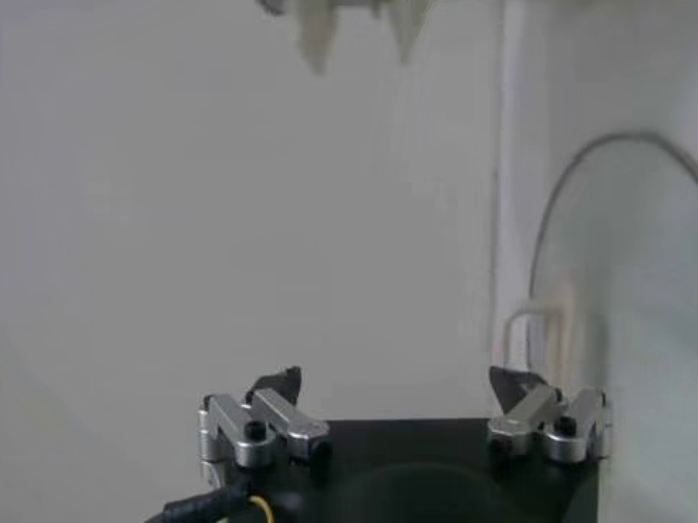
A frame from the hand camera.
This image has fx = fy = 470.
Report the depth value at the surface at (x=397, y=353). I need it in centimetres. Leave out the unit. 62.1
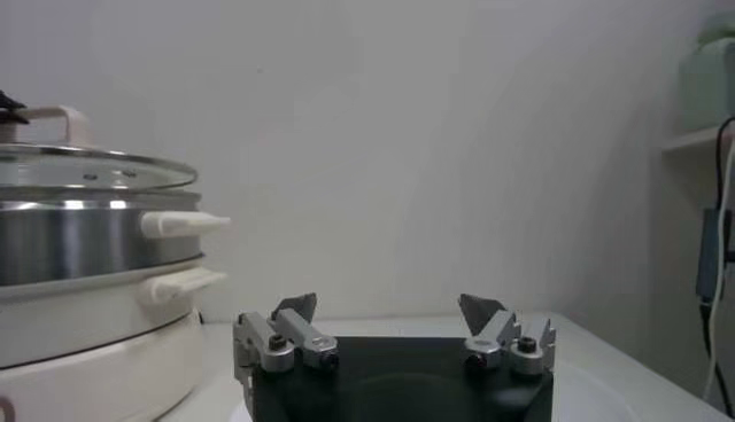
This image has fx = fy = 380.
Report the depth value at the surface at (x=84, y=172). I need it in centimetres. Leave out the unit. 30.0
